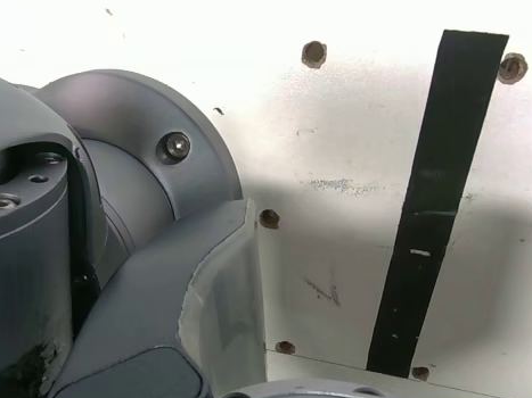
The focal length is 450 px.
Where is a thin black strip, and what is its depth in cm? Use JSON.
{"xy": [435, 200], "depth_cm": 16.8}
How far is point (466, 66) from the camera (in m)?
0.14
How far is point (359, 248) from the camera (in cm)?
18.5
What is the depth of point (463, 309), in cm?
18.8
